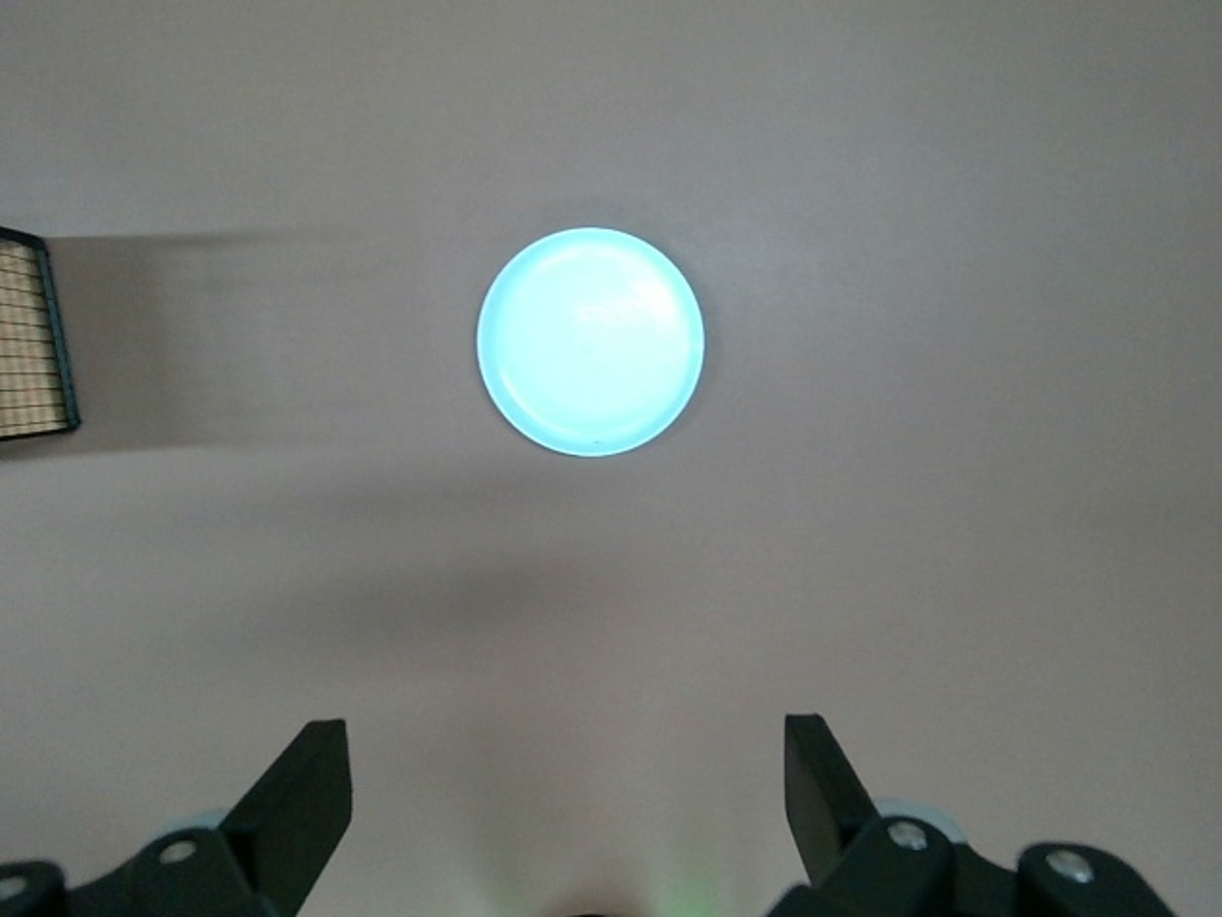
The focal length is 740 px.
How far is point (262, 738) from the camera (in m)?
0.669
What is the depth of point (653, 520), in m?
0.648
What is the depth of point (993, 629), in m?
0.670
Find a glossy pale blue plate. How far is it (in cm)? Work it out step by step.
Location: (592, 329)
Edges: (590, 228), (590, 455)
Apparent size = 455 - 228 = 227 px
True size ≈ 18.8 cm
Distance = focal length × true size / apparent size = 740 × 18.8 / 227 = 61.3 cm
